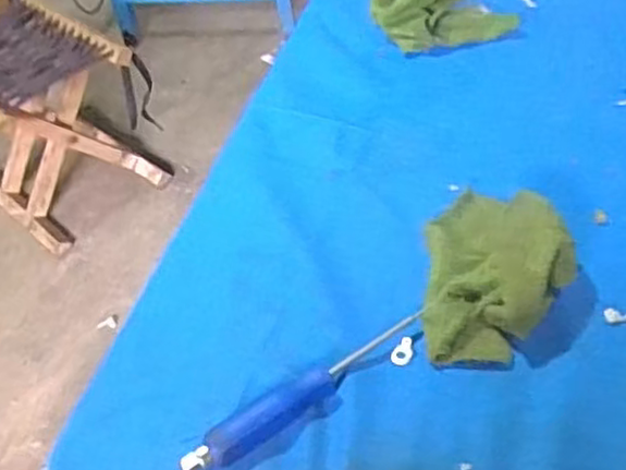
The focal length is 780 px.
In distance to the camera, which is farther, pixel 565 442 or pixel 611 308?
pixel 611 308

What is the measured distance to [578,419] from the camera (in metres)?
0.404

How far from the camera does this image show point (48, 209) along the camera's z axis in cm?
143.3

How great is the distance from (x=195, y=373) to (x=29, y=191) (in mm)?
1177

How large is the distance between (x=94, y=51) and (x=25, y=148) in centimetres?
28.8

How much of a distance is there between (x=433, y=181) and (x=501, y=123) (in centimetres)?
8.3

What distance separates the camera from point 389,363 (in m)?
0.437

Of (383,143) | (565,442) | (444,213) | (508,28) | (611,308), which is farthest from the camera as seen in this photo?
(508,28)

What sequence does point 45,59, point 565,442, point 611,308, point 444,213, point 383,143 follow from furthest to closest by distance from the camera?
point 45,59 → point 383,143 → point 444,213 → point 611,308 → point 565,442

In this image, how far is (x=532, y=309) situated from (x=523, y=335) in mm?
21

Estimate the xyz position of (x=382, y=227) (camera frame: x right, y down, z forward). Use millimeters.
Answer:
(46, -5, 511)

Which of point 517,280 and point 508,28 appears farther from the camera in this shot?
point 508,28

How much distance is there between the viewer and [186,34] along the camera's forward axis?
1.916 meters

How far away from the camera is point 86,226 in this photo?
143.0cm

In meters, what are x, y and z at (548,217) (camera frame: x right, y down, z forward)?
(0.138, -0.010, 0.454)

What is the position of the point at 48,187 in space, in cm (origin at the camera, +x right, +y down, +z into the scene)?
(-49.0, -8.9, 143.6)

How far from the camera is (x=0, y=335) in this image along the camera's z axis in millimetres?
1305

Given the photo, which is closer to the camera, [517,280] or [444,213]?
[517,280]

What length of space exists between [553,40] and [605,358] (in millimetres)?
321

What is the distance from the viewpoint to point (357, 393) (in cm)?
42.6

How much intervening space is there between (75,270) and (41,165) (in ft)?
0.705

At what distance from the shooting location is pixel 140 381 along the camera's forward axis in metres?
0.443

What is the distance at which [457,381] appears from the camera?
0.425m
